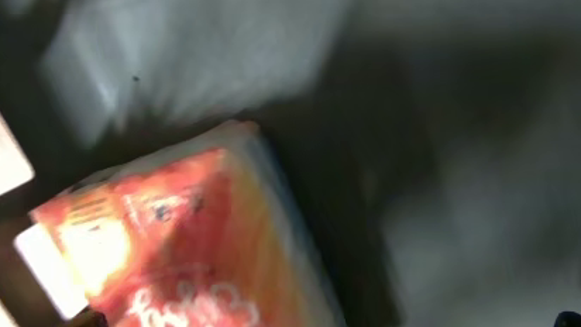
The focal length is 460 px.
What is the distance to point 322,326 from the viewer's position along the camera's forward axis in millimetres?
111

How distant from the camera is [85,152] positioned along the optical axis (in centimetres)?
13.4

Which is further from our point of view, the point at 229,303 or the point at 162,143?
the point at 162,143

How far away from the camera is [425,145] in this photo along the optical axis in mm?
106

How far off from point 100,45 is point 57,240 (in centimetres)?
5.0

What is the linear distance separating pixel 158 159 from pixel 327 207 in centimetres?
4.3

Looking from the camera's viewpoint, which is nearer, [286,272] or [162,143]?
[286,272]

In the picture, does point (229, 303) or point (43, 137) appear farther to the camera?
point (43, 137)

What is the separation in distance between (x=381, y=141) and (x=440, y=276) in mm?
40

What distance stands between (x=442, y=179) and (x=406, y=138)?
0.01m

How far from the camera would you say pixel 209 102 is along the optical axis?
0.390 ft

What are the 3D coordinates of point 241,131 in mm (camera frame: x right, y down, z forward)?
(-11, -7, 109)

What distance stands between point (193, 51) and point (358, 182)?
0.05 metres

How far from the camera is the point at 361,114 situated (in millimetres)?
108

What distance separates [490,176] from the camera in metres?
0.10

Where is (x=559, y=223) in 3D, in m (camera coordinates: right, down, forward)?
(0.063, 0.014, 0.102)

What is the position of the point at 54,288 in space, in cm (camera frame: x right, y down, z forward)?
(-6.0, 3.2, 12.0)

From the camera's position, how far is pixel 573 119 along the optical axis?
0.305 feet

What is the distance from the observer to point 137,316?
111mm

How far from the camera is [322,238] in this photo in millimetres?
123

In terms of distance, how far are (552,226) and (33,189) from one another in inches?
5.10
